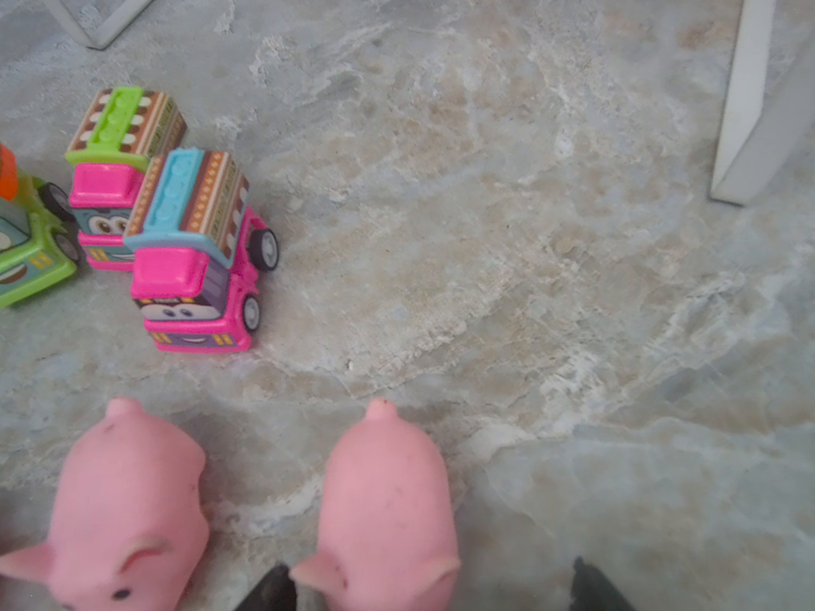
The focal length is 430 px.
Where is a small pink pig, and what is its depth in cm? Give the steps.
Location: (118, 556)
Opposite edges: (59, 480), (190, 574)
Span in the image = sqrt((190 - 59)^2 + (574 - 480)^2) = 161 px
Physical span ≈ 3.6 cm
Distance from the camera = focal length * physical span / span in the image = 430 * 3.6 / 161 = 9.6 cm
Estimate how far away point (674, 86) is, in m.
0.17
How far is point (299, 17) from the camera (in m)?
0.20
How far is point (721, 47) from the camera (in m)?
0.17
